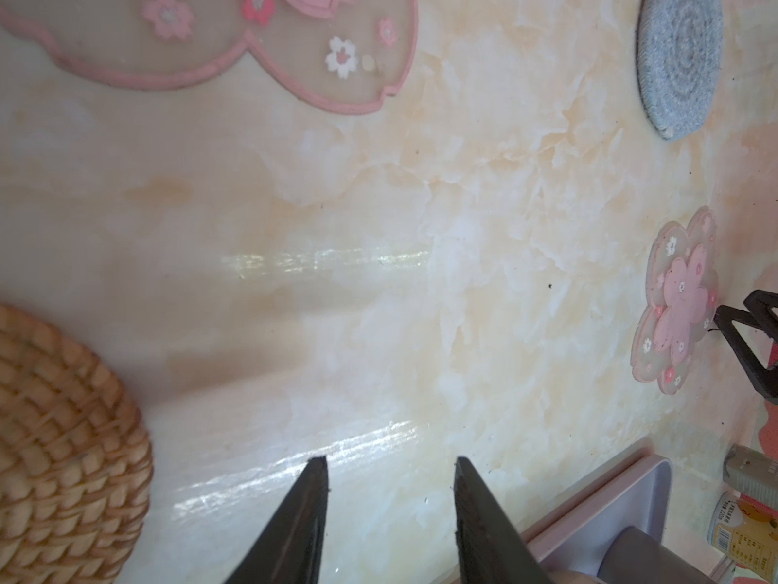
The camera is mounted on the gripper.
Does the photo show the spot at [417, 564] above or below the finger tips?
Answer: below
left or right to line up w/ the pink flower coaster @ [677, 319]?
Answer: right
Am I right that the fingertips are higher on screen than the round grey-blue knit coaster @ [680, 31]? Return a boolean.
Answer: false
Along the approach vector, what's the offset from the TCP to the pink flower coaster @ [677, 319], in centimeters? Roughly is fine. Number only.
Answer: 18
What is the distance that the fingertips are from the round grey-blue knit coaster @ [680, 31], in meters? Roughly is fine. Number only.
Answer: 0.29
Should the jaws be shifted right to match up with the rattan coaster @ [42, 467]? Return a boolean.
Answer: false
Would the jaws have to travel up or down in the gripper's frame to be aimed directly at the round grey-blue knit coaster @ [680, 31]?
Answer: up
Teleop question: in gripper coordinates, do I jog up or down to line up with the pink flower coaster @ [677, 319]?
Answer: down
